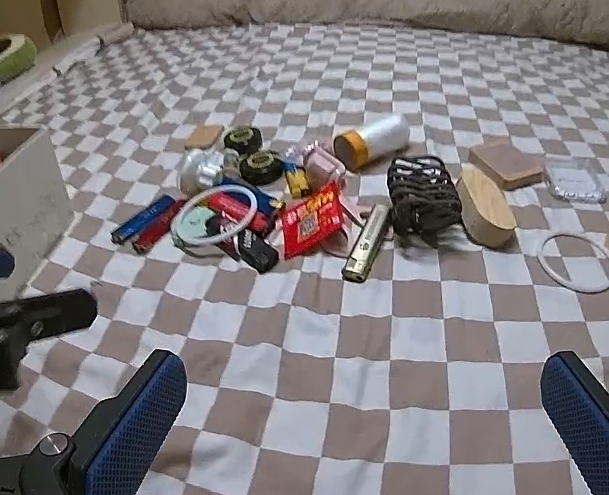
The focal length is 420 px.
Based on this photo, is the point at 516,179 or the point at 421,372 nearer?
the point at 421,372

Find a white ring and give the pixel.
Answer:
(577, 261)

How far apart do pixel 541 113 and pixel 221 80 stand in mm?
531

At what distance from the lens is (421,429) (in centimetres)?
23.5

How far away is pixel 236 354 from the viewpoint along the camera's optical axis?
0.966ft

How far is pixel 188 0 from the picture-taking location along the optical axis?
90.1 cm

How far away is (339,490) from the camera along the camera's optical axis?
21.3cm

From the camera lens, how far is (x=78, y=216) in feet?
1.448

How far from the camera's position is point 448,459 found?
0.713ft

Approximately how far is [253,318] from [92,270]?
0.180 m

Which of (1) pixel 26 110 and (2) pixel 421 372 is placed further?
(1) pixel 26 110

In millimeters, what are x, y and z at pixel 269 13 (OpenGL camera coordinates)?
(-101, 561, -905)

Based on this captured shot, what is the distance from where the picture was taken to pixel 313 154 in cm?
41.5

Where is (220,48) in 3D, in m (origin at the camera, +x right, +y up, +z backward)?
(-0.191, 0.421, -0.819)

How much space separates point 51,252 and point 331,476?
1.179 feet

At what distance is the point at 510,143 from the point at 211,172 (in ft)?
1.154

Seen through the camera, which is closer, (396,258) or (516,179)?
(396,258)

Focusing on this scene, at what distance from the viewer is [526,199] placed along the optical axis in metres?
0.397
